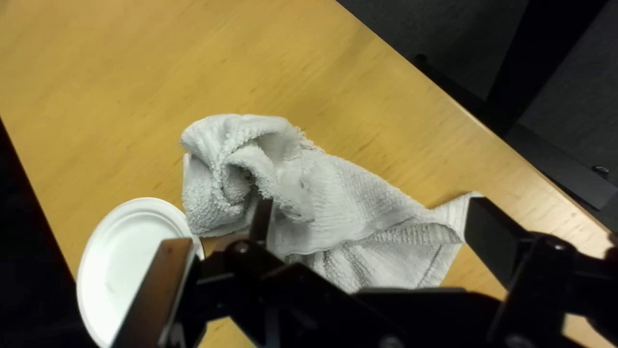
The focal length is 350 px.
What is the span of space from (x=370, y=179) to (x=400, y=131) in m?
0.06

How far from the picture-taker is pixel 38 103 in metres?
0.53

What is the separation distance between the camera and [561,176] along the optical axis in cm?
84.6

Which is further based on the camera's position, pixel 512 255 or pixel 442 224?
pixel 442 224

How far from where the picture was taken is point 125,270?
1.359 feet

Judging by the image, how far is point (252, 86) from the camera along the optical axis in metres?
0.41

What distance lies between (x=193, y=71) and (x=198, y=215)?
0.22 m

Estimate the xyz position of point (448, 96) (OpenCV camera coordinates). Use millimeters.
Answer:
(133, -76, 341)

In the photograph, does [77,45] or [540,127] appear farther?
[540,127]

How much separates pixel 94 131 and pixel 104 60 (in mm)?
105

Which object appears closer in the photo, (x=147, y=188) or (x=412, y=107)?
(x=412, y=107)

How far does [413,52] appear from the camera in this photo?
116.0 cm

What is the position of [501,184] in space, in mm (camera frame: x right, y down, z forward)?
(168, 8, 309)

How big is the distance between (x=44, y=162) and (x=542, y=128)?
1173 millimetres

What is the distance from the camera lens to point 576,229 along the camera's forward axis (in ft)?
0.94

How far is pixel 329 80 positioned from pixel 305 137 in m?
0.07

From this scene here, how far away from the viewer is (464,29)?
3.659 feet

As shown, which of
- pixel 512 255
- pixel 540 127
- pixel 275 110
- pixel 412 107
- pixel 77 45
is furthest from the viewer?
pixel 540 127

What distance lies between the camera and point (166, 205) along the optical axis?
0.40m

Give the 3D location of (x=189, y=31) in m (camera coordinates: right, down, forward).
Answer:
(-0.157, -0.187, 0.460)

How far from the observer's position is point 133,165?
0.45 metres

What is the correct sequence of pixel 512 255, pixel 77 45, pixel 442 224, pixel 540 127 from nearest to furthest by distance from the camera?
1. pixel 512 255
2. pixel 442 224
3. pixel 77 45
4. pixel 540 127

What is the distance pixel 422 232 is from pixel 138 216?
31.9cm
